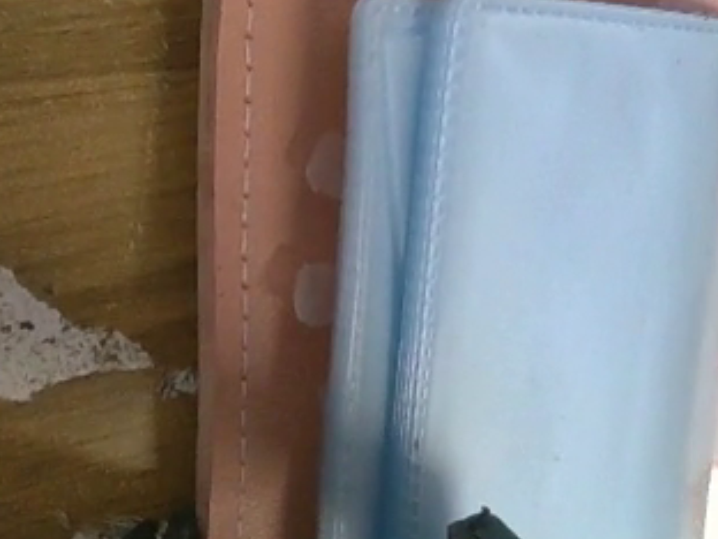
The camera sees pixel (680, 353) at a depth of 11 cm.
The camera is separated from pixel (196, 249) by 9 cm.
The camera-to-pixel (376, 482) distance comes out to 10 cm.
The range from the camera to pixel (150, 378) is 9 cm.
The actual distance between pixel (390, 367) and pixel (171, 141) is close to 3 cm.
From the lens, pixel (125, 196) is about 9 cm away.
